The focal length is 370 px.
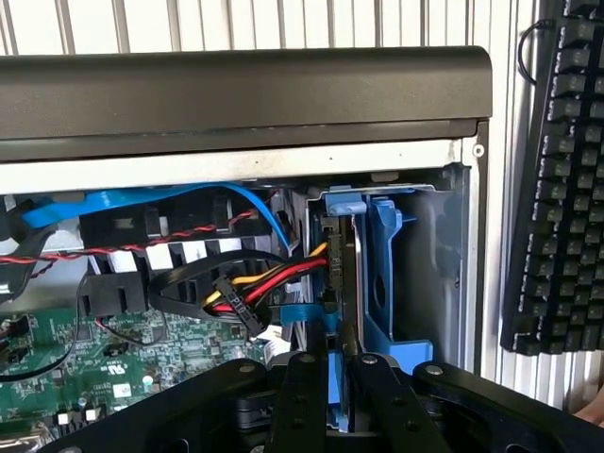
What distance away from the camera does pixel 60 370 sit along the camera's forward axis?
0.295 m

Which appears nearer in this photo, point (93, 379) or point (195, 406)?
point (195, 406)

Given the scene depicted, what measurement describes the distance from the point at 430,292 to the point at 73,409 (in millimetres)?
298

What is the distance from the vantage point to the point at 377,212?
19.1 centimetres

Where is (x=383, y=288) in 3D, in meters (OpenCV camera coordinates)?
(0.046, 0.032, 0.207)

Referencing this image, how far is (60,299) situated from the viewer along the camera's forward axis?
11.72 inches

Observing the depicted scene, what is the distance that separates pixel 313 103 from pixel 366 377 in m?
0.096

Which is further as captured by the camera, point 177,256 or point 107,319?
point 107,319

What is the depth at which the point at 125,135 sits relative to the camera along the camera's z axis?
0.134 meters

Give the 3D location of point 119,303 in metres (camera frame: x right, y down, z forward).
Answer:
(-0.108, 0.043, 0.218)

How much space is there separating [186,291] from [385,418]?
0.169m

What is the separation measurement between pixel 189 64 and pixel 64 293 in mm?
249

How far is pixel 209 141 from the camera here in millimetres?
138

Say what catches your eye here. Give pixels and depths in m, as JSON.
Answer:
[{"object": "disk", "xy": [342, 312], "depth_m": 0.176}, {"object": "black keyboard", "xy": [557, 180], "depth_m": 0.312}]

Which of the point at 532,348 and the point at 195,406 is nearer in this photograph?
the point at 195,406

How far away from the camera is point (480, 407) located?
0.293 feet

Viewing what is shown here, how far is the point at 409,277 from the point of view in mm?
225

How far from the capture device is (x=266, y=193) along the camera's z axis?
0.202 metres
